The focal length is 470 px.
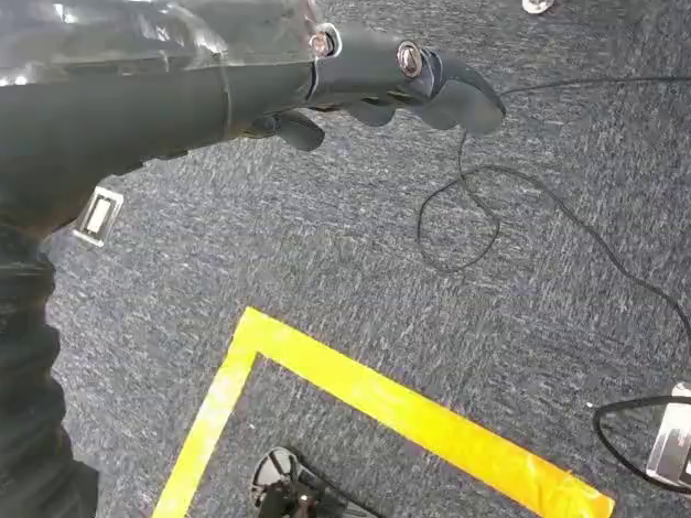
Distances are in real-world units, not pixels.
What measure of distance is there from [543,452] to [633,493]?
9.6cm

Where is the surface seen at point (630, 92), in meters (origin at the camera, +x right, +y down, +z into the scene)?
(0.363, -0.213, 0.568)

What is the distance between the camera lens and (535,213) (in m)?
0.584

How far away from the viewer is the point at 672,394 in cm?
47.2

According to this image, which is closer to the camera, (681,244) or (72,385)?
(681,244)

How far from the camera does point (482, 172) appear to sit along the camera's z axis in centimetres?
62.9

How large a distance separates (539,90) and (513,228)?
0.198 m

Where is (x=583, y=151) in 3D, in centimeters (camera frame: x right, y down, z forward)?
(30.3, -13.7, 57.5)

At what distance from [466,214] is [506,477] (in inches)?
12.95

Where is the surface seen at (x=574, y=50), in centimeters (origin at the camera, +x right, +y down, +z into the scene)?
(31.1, -28.4, 61.4)

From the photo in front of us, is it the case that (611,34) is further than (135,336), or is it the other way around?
(135,336)

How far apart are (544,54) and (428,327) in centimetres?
40.9

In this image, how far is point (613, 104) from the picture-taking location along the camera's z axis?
573 millimetres

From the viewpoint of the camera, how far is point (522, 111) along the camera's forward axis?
2.047 ft

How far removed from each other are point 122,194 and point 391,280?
0.614 meters

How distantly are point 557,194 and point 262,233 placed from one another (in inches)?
17.67

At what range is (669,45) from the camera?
0.561 metres

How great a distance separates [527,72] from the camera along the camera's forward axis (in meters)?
0.636

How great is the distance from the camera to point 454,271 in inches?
24.13

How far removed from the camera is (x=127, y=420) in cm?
82.4

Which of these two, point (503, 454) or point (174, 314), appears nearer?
point (503, 454)
